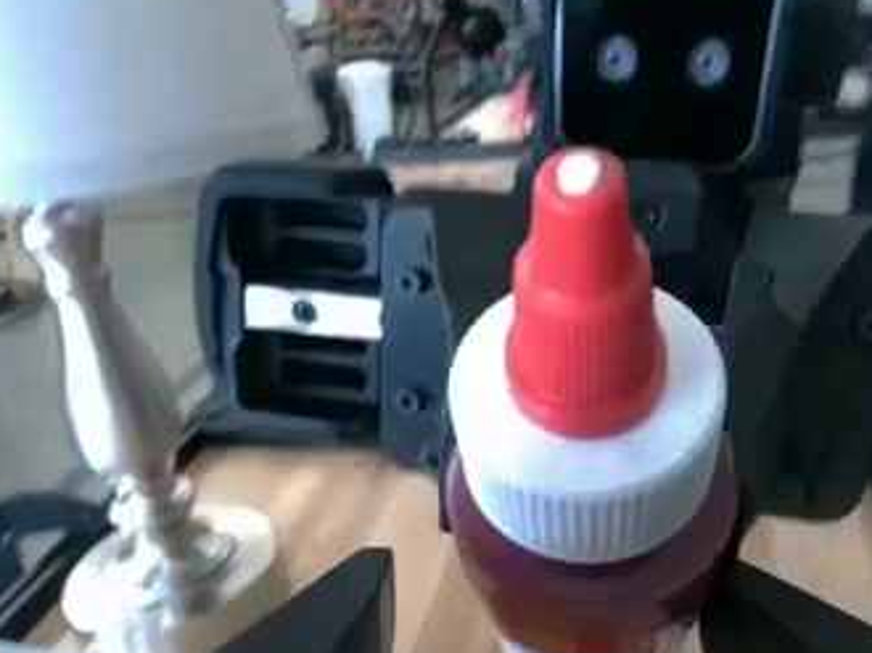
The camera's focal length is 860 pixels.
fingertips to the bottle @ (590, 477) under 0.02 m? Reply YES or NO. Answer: NO.
